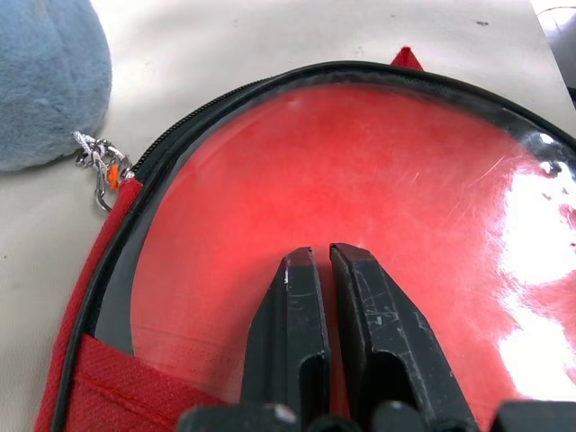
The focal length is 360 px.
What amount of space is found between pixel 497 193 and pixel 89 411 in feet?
0.456

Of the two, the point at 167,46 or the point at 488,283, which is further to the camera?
the point at 167,46

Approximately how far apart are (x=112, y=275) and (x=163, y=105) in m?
0.092

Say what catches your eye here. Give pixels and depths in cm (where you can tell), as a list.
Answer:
- small chain [99, 163]
- black zipper edging [220, 105]: 13.2 cm
- clear cover [388, 170]

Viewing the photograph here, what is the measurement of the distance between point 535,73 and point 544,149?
0.081m

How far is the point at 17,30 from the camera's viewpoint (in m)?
0.100

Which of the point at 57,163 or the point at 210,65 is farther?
the point at 210,65

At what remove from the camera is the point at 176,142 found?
0.121 meters

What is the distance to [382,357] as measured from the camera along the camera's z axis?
0.060m

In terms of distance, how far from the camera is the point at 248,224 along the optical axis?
11.2cm

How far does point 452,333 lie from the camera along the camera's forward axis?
0.098 metres

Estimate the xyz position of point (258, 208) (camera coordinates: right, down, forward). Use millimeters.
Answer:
(-10, -3, 116)

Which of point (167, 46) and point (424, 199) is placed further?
point (167, 46)

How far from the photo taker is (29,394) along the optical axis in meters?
0.092

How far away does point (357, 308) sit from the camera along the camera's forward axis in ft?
0.227

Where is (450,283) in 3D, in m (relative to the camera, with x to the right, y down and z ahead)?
(0.049, 0.020, 0.106)

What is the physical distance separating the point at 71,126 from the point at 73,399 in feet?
0.301

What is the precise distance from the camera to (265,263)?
105 millimetres
